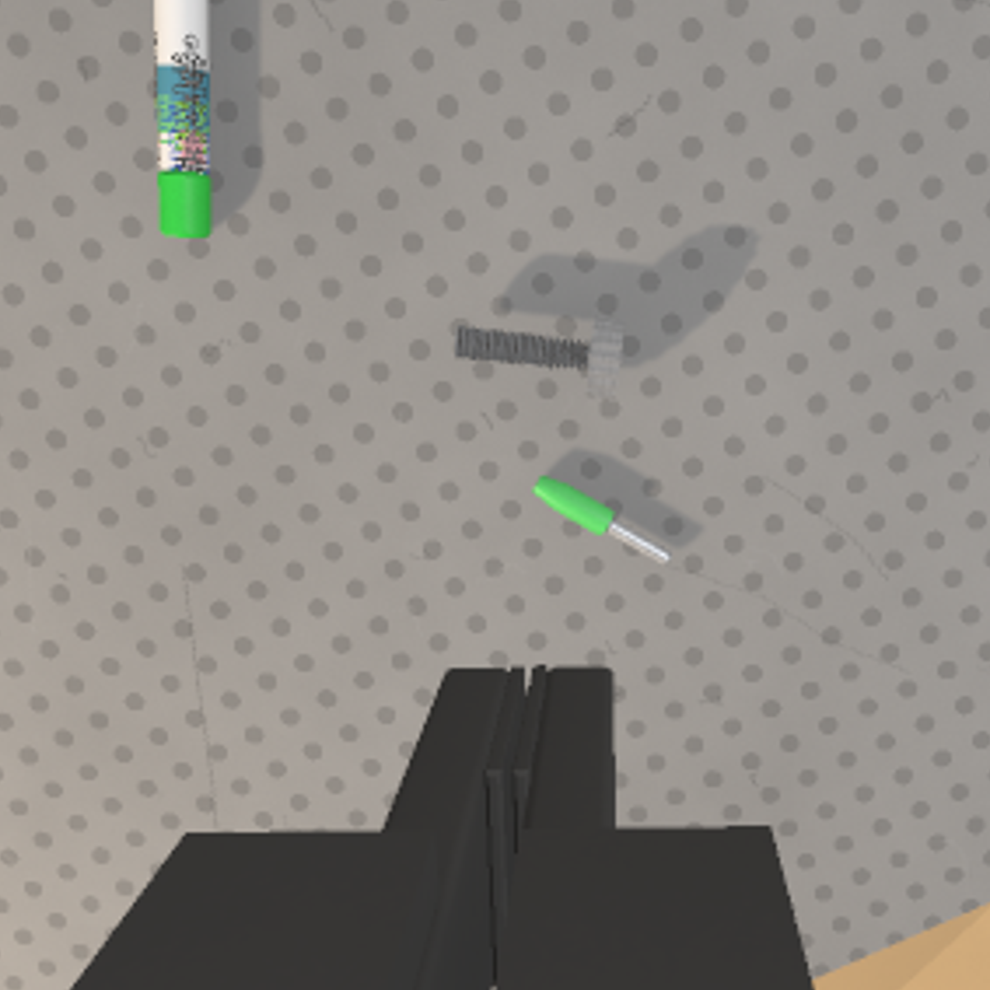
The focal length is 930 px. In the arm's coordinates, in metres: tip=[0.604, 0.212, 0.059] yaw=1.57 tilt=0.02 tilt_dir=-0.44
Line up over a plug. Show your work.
Plug: pixel (596, 515)
Where the gripper would land: (582, 464)
Offset right in the image ≈ 0.003 m
Offset up in the image ≈ -0.012 m
Image right, in the arm's axes = (cos(yaw), sin(yaw)) = (cos(1.57), sin(1.57)) = (0.001, 1.000)
Image up, in the arm's axes = (-sin(yaw), cos(yaw)) = (-1.000, 0.001)
Move = offset right × image right + offset up × image up = 0.003 × (0.001, 1.000) + (-0.012) × (-1.000, 0.001) = (0.012, 0.003) m
Target = tip + move = (0.604, 0.212) + (0.012, 0.003) = (0.616, 0.215) m
Distance to move = √(0.012² + 0.003²) = 0.012 m
Lined up already (within 0.02 m)? 0.012 < 0.02, so yes
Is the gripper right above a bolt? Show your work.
Bolt: pixel (550, 351)
Where the gripper would land: (582, 464)
Offset right in the image ≈ -0.007 m
Offset up in the image ≈ 0.029 m
Image right, in the arm's axes = (cos(yaw), sin(yaw)) = (cos(1.57), sin(1.57)) = (0.001, 1.000)
Image up, in the arm's axes = (-sin(yaw), cos(yaw)) = (-1.000, 0.001)
Move = offset right × image right + offset up × image up = -0.007 × (0.001, 1.000) + 0.029 × (-1.000, 0.001) = (-0.029, -0.007) m
Target = tip + move = (0.604, 0.212) + (-0.029, -0.007) = (0.575, 0.205) m
Distance to move = √((-0.029)² + (-0.007)²) = 0.030 m
Lined up (within 0.02 m)? 0.030 ≥ 0.02, so no
